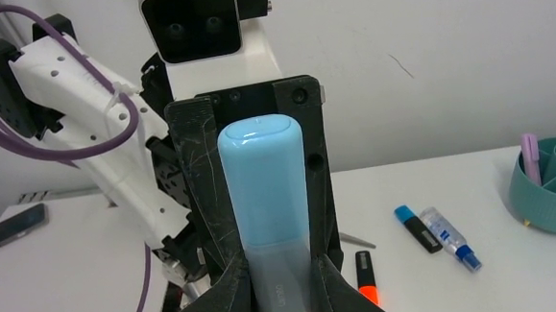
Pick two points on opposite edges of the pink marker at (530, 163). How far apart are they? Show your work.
Real size: about 7.6 cm
Endpoints: (529, 133), (532, 181)
Apparent size = sqrt((532 - 529)^2 + (181 - 133)^2) = 48 px
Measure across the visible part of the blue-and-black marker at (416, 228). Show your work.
Real size: about 10.3 cm
Endpoints: (398, 207), (437, 251)
Apparent size = sqrt((437 - 398)^2 + (251 - 207)^2) = 59 px
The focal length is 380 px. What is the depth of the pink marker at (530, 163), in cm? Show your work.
Distance = focal length * real size / apparent size = 380 * 7.6 / 48 = 60.2 cm
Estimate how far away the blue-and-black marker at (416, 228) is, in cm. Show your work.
Distance = focal length * real size / apparent size = 380 * 10.3 / 59 = 66.3 cm
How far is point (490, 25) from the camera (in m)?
0.68
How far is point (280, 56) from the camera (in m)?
0.72
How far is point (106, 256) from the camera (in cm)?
72.8
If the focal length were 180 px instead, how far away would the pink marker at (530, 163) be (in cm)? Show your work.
Distance = focal length * real size / apparent size = 180 * 7.6 / 48 = 28.5 cm
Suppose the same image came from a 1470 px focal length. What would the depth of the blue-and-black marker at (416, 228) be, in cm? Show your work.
Distance = focal length * real size / apparent size = 1470 * 10.3 / 59 = 256.6 cm
